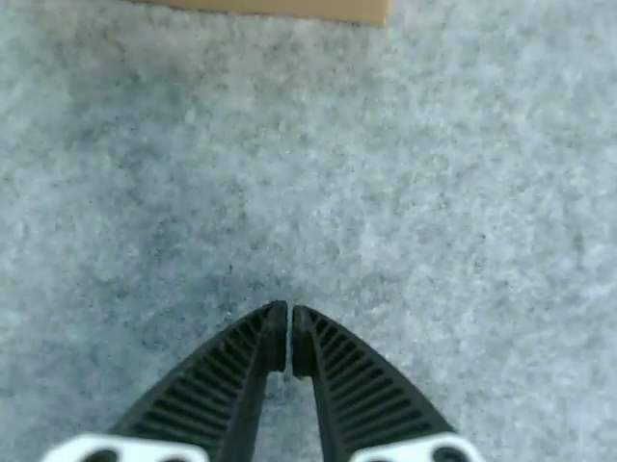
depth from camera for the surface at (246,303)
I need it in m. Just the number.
0.143

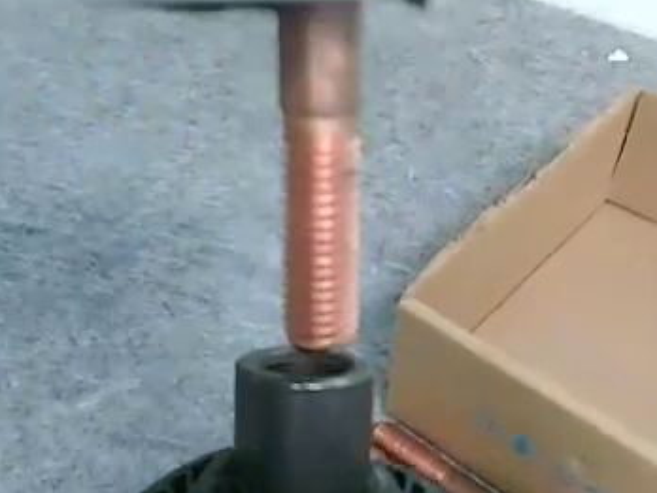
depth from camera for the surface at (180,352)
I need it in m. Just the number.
0.290

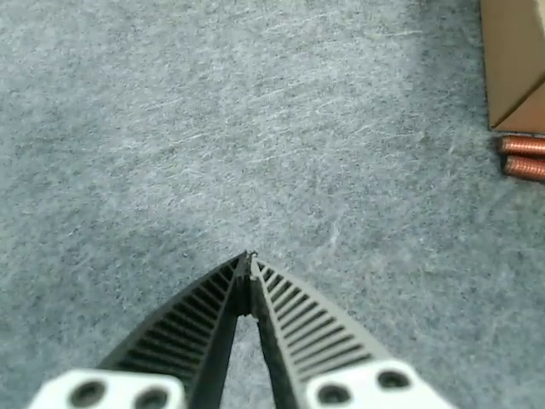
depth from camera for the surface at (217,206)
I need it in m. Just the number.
0.190

